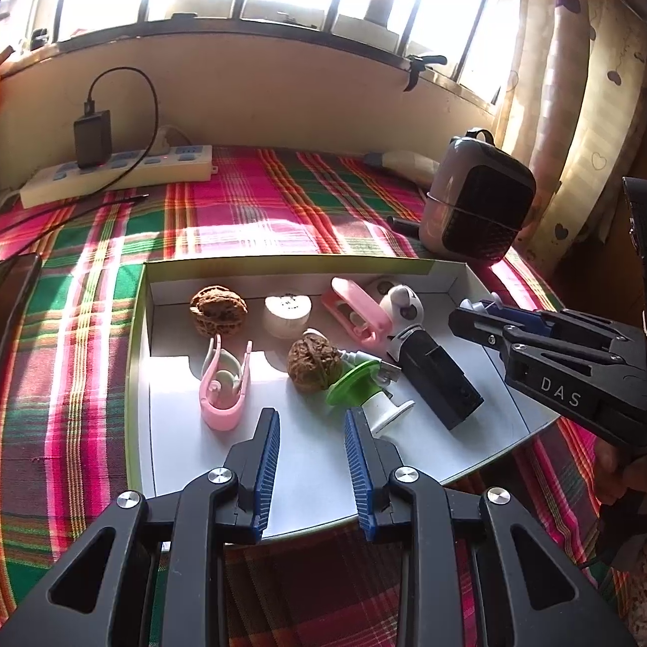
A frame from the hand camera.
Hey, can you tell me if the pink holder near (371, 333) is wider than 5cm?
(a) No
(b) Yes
a
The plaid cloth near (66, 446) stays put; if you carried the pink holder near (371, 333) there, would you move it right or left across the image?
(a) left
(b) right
a
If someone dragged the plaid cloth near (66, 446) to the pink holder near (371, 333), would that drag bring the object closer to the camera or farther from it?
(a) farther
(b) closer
a
